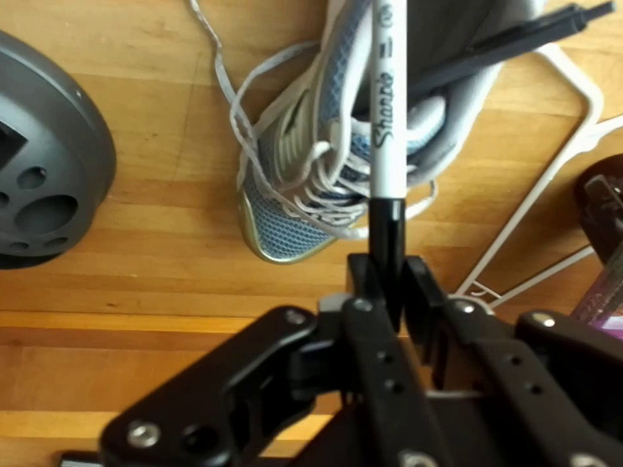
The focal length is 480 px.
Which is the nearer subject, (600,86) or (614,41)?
(614,41)

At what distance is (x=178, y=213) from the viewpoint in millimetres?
394

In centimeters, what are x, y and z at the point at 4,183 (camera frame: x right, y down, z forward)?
(-17.3, -2.8, 26.3)

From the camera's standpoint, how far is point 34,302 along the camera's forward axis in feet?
1.565

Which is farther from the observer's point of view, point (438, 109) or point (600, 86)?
point (600, 86)

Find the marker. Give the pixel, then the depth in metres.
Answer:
(389, 143), 0.154 metres

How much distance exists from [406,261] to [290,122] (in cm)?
13.0

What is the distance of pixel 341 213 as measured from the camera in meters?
0.293

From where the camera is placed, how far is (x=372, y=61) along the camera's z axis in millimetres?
155

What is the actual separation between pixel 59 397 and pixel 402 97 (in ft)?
1.574

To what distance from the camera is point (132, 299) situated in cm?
48.1

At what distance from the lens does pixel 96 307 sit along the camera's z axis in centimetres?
48.7

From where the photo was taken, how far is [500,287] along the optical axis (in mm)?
488

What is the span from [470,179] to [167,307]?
32.1 cm

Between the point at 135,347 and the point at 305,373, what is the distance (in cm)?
44.5

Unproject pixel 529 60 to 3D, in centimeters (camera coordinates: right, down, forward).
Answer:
(13.8, -11.0, 30.8)

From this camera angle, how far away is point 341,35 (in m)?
0.209
